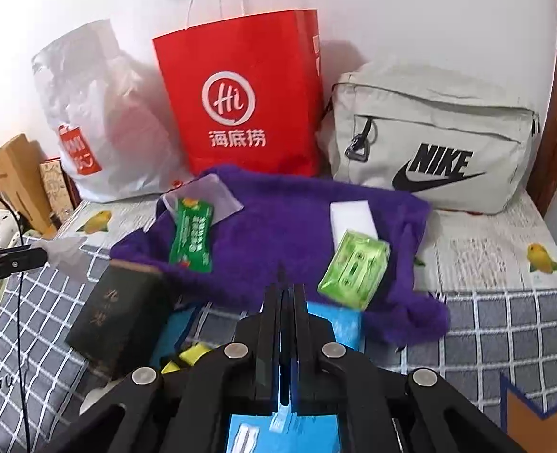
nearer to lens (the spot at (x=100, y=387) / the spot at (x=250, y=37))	spot at (x=100, y=387)
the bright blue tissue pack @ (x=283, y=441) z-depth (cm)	16.2
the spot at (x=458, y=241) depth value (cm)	34.7
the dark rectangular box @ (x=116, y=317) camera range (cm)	24.9
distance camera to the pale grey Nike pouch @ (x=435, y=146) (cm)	34.6
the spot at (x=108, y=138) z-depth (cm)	39.2
